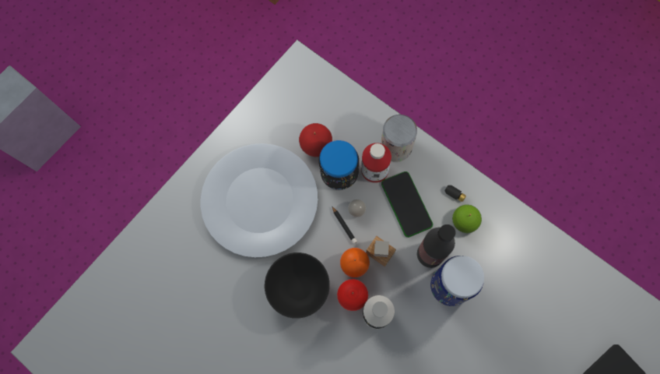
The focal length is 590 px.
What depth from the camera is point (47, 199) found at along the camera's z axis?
89.72 inches

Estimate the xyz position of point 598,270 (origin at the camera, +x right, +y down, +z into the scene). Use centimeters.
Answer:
(58.1, 18.1, 128.1)

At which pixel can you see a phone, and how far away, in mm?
[407, 204], 1327 mm

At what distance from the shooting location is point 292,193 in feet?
4.417

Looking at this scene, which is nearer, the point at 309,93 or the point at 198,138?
the point at 309,93

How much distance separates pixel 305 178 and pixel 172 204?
1.015 ft

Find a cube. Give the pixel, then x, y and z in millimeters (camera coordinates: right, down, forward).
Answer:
(381, 248), at (106, 127, 1219)

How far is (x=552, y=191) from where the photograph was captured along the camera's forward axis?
222.9cm

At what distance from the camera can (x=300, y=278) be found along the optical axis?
1.292 meters

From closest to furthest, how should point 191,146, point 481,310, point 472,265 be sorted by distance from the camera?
point 472,265, point 481,310, point 191,146

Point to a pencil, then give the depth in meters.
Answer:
(344, 226), 1.315 meters

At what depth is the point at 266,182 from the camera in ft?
4.447

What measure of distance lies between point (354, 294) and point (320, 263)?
9.7 cm

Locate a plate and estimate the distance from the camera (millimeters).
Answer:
[258, 200], 1344 millimeters

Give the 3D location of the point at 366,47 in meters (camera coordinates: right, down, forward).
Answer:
(0.151, -0.571, 2.423)

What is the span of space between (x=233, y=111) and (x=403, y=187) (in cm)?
44.1

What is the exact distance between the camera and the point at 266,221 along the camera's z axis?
1.330m

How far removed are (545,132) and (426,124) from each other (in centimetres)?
45.9

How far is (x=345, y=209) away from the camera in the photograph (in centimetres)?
133.6

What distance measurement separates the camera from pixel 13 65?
244.7 centimetres

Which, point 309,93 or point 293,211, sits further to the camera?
point 309,93
